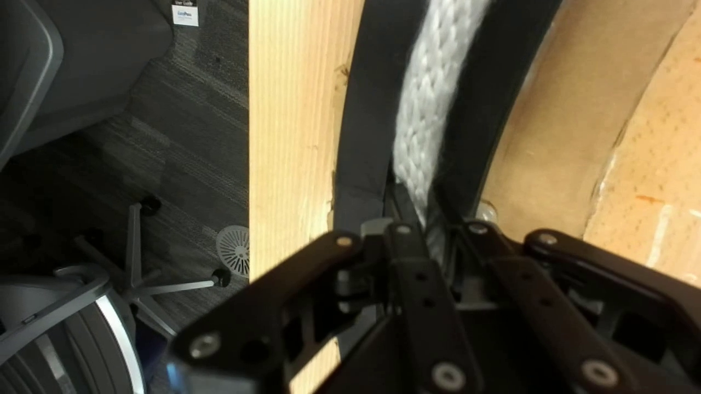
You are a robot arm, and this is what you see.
Q1. Please report the distance between the lens and the surface at (357, 329). Give it in cm. Tell me briefly.
A1. The surface at (357, 329) is at a depth of 18.4 centimetres.

Q2. In this picture, how far from the camera is the surface at (650, 126)? Give it in cm. Answer in a sentence.
A2. In this image, the depth of the surface at (650, 126) is roughly 19.2 centimetres.

Q3. Tell me the distance between the camera and the surface at (425, 94). Give it in cm. Answer in a sentence.
A3. The range from the camera to the surface at (425, 94) is 15.0 centimetres.

Q4. What's the camera depth reading for the surface at (415, 295)? Give it in cm. Answer in a sentence.
A4. Relative to the camera, the surface at (415, 295) sits at a depth of 9.0 centimetres.

Q5. How far does the camera sit from the surface at (33, 352)? Give it in cm. Tell me briefly.
A5. The surface at (33, 352) sits 102.8 centimetres from the camera.

Q6. What's the z-distance of the surface at (144, 313) from the camera? Give it in cm. Answer in a sentence.
A6. The camera sees the surface at (144, 313) at a depth of 168.5 centimetres.

Q7. Guess how far the surface at (49, 226) is from the lens. Give it in cm. Answer in a sentence.
A7. In camera coordinates, the surface at (49, 226) has a depth of 176.2 centimetres.

